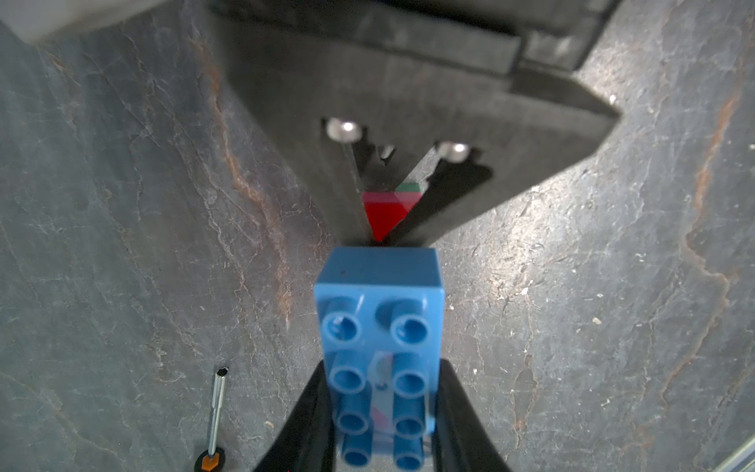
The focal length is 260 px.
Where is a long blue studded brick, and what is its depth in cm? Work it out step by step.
Position in the image: (378, 287)
Edges: (324, 356), (439, 359)
Size in pixels = √((439 − 324)² + (359 − 356)²) = 115 px
Actual size ≈ 3.0 cm
Distance = focal length × actual size ÷ size in pixels = 260 × 3.0 ÷ 115 = 6.8 cm
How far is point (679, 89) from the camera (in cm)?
13.0
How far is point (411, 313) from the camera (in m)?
0.060
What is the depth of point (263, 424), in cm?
23.7
